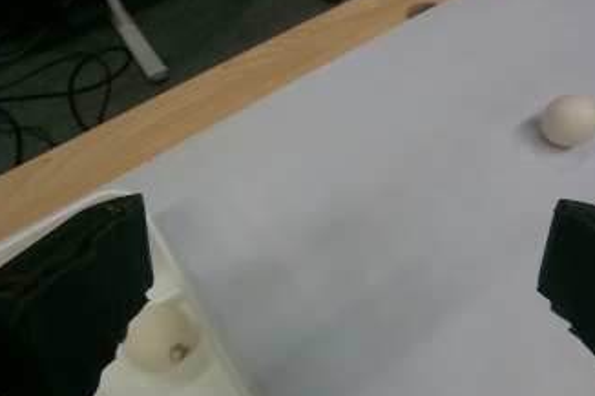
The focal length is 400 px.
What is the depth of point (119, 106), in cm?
130.9
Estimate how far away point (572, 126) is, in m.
0.29
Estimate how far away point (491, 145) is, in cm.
32.6
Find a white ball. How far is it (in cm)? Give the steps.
Position in the image: (570, 121)
Edges: (553, 102), (589, 138)
Size in pixels = √((589 − 553)² + (138 − 102)²) = 51 px
Real size ≈ 3.8 cm
Depth = focal length × real size / size in pixels = 400 × 3.8 / 51 = 29.8 cm
